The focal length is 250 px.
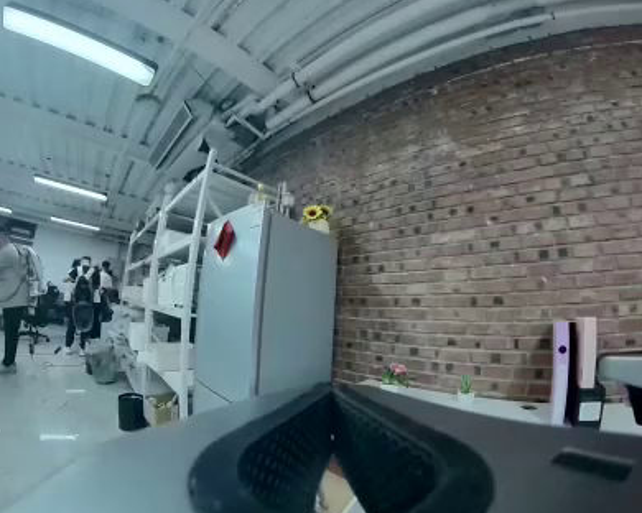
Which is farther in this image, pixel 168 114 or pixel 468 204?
pixel 168 114

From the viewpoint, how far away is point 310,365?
1.187m

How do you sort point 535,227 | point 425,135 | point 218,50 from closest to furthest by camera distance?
point 535,227 < point 425,135 < point 218,50

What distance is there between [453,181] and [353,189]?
62.3cm

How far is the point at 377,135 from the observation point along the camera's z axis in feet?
4.866

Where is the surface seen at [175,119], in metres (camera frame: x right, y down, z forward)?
(-1.430, -1.345, 2.063)

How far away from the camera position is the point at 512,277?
0.880 m

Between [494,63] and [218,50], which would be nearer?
[494,63]

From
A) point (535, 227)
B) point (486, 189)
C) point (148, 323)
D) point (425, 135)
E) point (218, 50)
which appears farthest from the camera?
point (148, 323)

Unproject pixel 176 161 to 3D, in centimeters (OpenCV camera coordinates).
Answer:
(-175.3, -115.1, 269.0)

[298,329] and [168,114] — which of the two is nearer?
[298,329]

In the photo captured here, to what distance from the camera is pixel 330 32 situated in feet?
4.710

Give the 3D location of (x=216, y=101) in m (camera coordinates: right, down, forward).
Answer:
(-1.050, -1.556, 2.154)

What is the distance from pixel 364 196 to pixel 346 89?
764mm

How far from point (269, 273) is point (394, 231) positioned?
698 millimetres

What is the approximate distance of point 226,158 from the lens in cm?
254.0

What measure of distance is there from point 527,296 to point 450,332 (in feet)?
1.202

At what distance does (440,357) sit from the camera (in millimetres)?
1018

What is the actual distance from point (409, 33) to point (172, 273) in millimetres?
2368

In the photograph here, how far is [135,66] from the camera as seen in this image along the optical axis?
123.0cm

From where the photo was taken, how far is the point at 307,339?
3.889ft

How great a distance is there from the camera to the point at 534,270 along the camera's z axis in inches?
32.50

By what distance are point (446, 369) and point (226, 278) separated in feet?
3.580
